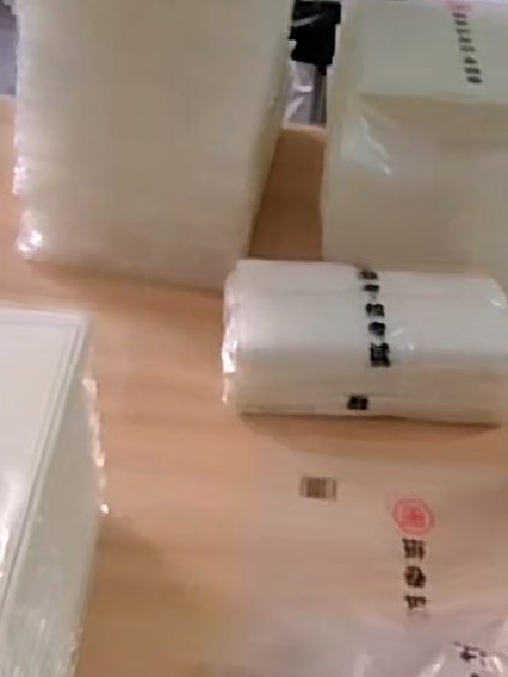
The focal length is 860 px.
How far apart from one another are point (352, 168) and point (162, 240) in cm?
23.3

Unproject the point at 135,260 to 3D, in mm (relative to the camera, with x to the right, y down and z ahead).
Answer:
(-141, -92, 1023)

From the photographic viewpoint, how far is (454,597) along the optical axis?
71.7cm

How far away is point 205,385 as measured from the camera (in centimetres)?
91.7

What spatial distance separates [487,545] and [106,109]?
1.993ft

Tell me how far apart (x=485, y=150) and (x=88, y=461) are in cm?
54.9

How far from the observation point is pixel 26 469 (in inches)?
19.70

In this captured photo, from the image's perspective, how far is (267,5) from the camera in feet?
2.874

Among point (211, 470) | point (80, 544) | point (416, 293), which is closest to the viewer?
point (80, 544)

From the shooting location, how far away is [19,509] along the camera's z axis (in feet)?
1.571

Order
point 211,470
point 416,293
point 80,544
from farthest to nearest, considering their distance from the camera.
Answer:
point 416,293, point 211,470, point 80,544

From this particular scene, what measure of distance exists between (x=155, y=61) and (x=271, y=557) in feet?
1.751

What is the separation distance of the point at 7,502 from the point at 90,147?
1.951ft

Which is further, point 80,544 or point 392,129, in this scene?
point 392,129

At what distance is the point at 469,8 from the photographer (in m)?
1.179

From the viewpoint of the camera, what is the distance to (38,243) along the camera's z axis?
1.032 meters

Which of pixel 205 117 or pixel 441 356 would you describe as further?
pixel 205 117

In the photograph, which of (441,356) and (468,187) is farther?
(468,187)

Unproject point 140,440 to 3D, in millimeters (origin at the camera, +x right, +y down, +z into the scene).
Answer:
(-109, 97, 819)

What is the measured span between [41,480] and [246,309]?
0.420 m

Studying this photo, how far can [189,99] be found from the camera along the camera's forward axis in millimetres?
946

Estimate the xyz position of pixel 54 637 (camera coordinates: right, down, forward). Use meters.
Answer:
(-0.135, 0.202, 0.578)

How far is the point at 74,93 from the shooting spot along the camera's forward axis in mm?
953
